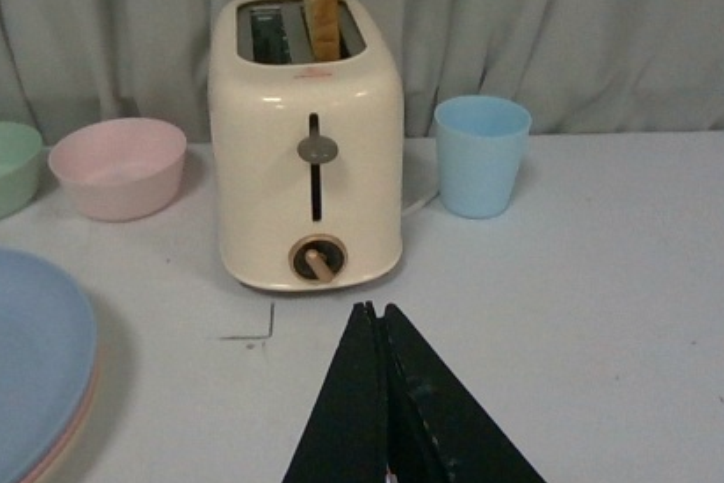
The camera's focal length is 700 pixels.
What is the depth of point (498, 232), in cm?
56.8
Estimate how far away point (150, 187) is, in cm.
58.4
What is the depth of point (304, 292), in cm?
50.9
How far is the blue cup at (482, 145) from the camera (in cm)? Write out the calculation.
Physical span ≈ 10.5 cm
Endpoints: (482, 95), (482, 216)
Apparent span = 216 − 95 = 121 px
Depth = focal length × physical span / apparent span = 700 × 10.5 / 121 = 60.7 cm
